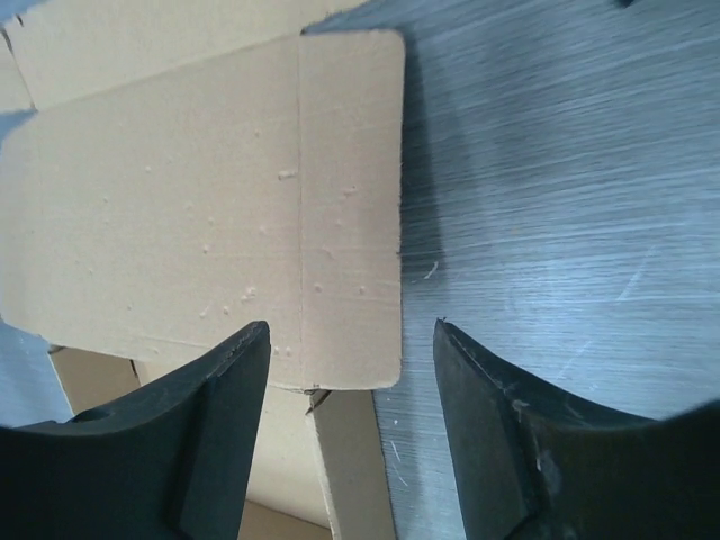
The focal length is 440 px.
remaining gripper advance to the cardboard @ (194, 201): 11.4 cm
L/R of the cardboard @ (194, 201) w.r.t. gripper: left
